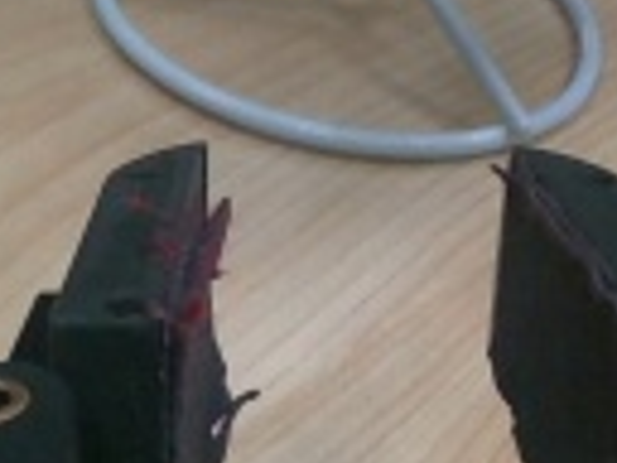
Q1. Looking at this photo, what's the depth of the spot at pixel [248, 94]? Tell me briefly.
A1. Roughly 24.6 cm from the viewpoint.

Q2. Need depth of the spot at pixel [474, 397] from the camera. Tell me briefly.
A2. Around 18.9 cm.

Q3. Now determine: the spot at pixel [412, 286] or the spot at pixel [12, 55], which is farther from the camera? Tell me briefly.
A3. Farther: the spot at pixel [12, 55]

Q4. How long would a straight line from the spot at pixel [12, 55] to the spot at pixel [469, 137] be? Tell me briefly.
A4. Roughly 10.8 cm in a straight line.

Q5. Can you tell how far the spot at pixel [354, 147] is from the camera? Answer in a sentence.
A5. It's 23.3 cm away.

